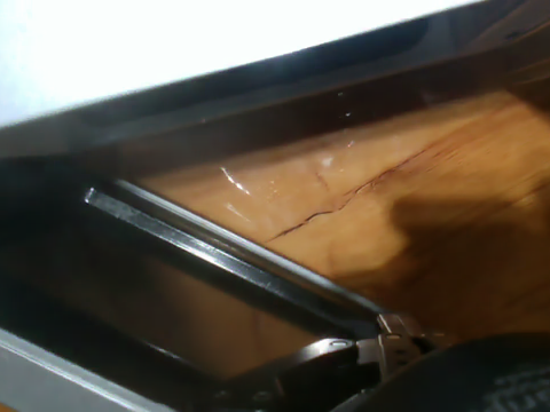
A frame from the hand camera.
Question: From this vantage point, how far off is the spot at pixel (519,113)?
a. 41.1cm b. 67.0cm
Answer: a

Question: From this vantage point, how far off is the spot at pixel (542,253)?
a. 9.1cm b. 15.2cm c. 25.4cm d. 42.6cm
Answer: d

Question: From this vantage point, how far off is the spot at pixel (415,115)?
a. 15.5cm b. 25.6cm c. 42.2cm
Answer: c

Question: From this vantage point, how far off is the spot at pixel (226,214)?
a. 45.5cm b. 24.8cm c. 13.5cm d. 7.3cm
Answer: a

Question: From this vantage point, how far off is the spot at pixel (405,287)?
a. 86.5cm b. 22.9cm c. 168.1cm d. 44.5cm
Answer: d

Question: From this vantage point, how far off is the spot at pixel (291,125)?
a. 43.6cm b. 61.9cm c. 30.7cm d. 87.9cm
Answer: a

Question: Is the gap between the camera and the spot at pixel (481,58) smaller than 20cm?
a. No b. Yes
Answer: a

